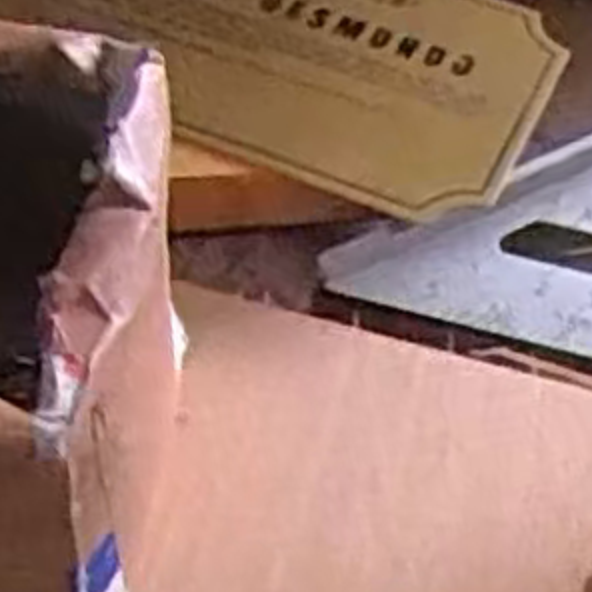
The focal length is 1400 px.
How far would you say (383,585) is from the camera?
0.955 feet

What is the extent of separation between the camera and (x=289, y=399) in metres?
0.317

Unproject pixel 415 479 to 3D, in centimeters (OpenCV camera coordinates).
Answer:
(2.6, 3.9, 30.6)

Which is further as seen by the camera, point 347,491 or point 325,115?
point 325,115

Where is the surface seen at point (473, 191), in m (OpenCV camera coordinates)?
(0.042, -0.025, 0.334)

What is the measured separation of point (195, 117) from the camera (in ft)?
1.137

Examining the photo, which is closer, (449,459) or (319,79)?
(449,459)

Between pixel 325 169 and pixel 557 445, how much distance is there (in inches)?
3.34

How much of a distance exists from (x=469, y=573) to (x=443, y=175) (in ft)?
0.313

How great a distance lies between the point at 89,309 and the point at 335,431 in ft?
0.316

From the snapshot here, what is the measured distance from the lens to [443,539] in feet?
0.974

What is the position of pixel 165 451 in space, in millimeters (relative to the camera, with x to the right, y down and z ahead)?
(-28, 33, 305)

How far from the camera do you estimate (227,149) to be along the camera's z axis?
0.341 meters

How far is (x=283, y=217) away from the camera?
13.81 inches

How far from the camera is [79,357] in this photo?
0.226 metres

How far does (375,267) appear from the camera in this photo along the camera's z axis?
13.30 inches

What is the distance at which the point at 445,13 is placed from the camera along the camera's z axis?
0.374 metres

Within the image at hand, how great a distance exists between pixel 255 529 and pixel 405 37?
5.57 inches

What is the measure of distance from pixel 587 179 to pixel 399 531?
11.0cm
